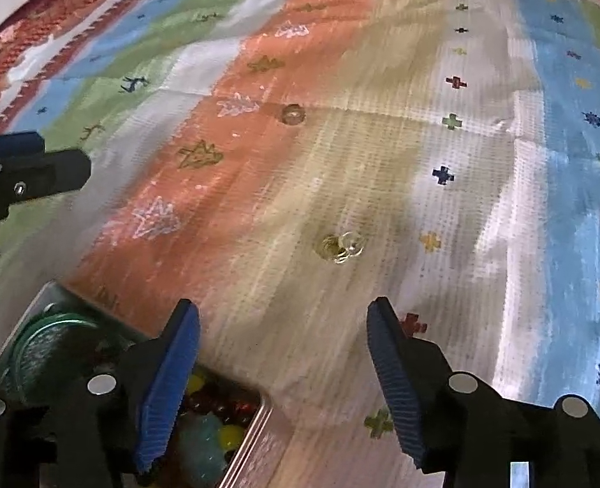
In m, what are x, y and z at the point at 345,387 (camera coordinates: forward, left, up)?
(0.200, -0.025, -0.077)

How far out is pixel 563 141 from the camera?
26.3 centimetres

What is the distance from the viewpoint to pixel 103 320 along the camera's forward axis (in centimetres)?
17.4

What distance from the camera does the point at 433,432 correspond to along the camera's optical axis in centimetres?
6.7

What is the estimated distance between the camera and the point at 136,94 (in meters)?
0.372

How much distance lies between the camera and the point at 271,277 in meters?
0.243

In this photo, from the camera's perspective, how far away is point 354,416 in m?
0.189

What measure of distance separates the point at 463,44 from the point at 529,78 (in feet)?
0.267

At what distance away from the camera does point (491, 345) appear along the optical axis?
7.72 inches

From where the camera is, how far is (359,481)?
6.54 inches

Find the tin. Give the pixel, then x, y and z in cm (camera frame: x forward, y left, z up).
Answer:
(226, 486), at (12.2, 2.6, -8.9)

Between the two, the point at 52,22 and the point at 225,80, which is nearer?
the point at 225,80

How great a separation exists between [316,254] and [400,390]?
16.7cm

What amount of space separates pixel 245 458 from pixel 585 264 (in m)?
0.236

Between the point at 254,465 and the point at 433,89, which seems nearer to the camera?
the point at 254,465

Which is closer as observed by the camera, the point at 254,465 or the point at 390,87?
the point at 254,465

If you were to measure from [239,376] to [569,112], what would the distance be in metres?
0.344

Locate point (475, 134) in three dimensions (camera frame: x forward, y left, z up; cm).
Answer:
(27.9, -13.9, 8.4)
